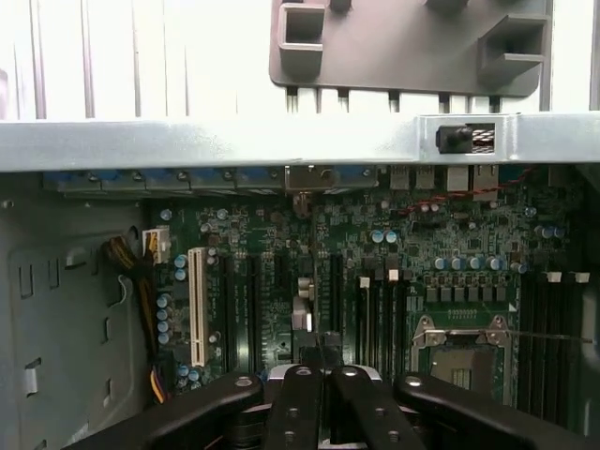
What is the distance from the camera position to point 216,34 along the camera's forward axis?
0.284 metres

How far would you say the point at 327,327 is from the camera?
0.275 meters

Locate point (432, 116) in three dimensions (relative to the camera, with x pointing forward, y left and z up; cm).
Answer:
(12.2, -4.4, 3.7)

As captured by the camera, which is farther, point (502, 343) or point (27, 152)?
point (502, 343)

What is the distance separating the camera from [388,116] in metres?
0.121

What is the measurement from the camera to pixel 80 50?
0.284 metres

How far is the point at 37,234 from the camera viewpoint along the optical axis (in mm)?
162

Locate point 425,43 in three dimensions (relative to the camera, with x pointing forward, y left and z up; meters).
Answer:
(0.281, -0.097, 0.143)

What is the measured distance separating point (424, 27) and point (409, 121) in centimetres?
20.8

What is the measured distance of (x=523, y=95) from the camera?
0.284 m

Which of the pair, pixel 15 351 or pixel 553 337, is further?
pixel 553 337

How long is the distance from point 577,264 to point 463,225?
9.2 cm

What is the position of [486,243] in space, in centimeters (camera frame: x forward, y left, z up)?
(27.3, -13.9, -1.0)

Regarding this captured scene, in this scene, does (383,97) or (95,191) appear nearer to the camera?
(95,191)

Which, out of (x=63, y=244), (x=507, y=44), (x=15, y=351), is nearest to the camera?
(x=15, y=351)

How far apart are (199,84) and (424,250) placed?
214 mm

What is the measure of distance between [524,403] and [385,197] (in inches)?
7.54

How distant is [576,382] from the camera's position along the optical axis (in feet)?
0.918

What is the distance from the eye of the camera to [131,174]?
160 mm

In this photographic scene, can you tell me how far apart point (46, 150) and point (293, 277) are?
0.183m

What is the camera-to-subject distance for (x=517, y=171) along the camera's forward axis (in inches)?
10.35

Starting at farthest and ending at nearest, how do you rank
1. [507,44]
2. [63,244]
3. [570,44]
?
1. [570,44]
2. [507,44]
3. [63,244]

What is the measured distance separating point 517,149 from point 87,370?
0.230 meters
